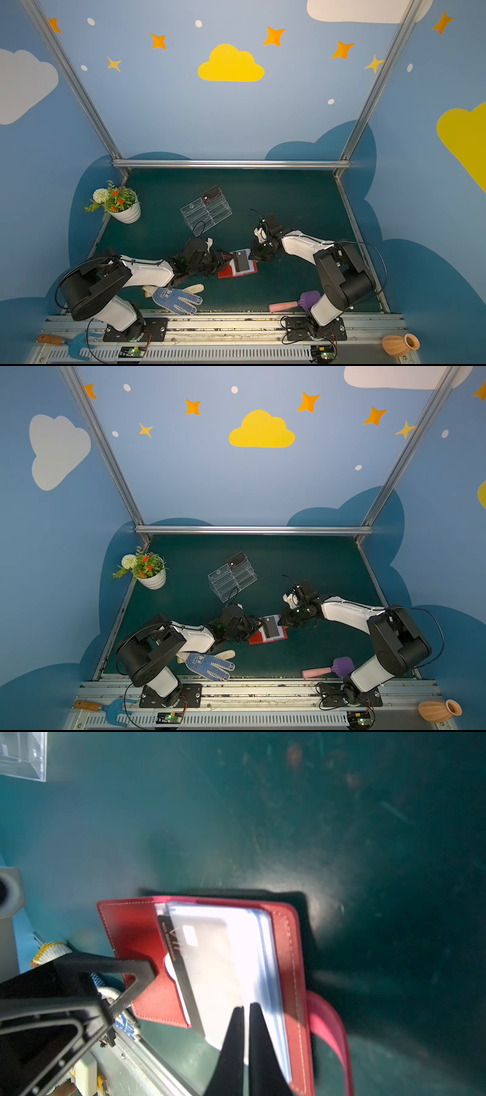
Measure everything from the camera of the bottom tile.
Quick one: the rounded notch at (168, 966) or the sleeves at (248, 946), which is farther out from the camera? rounded notch
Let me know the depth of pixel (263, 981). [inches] 3.8
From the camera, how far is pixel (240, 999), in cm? 11.0
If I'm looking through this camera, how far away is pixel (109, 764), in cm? 11.7
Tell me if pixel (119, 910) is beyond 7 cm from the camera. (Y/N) Y
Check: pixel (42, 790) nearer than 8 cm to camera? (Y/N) N
